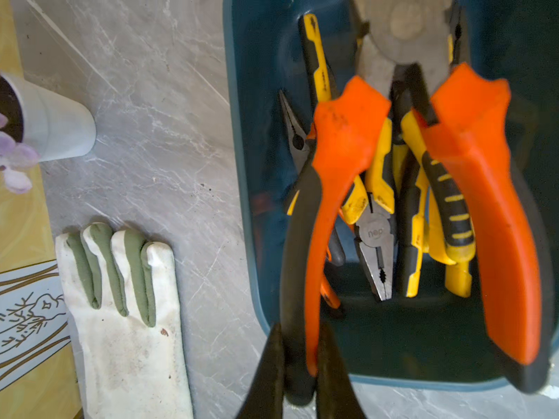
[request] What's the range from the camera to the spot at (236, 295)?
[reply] Approximately 230 mm.
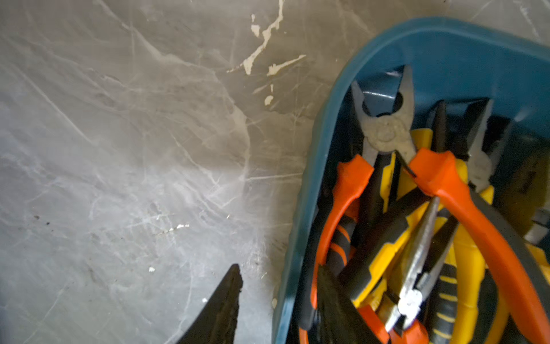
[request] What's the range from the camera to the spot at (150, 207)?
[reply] Approximately 149 mm.
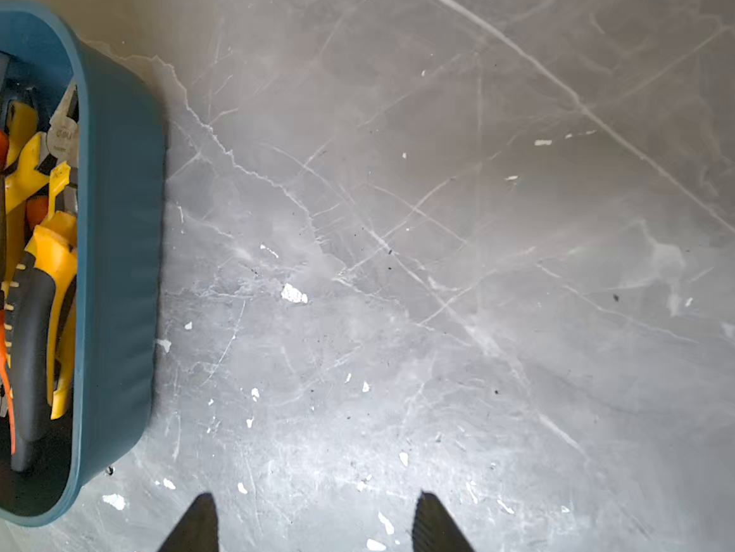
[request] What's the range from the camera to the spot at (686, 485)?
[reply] Approximately 193 mm.
